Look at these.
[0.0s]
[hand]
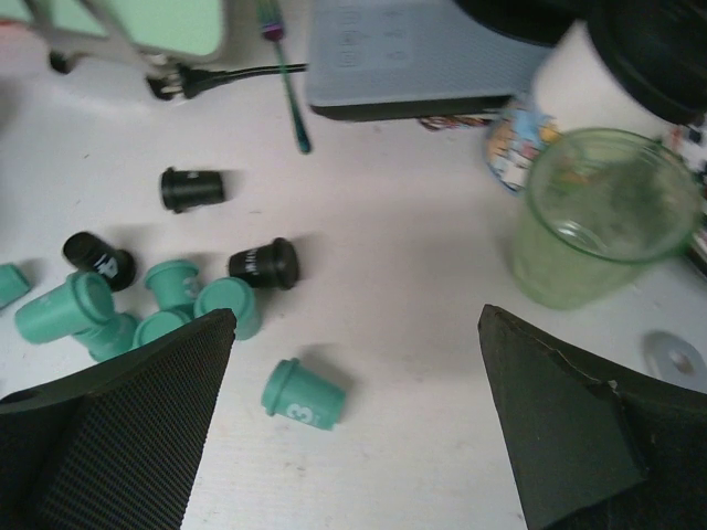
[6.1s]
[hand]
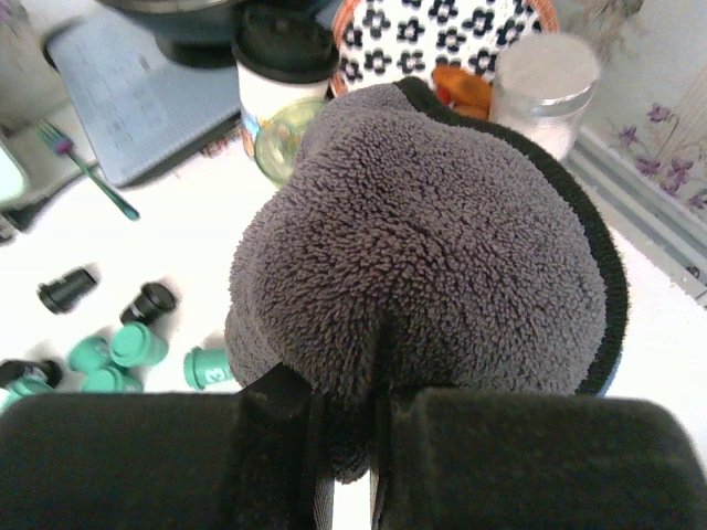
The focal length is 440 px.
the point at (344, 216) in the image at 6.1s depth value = 8.1 centimetres.
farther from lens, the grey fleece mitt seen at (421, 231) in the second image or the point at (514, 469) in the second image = The grey fleece mitt seen at (421, 231) in the second image.
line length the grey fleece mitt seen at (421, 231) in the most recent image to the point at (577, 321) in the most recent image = 3.5 centimetres.
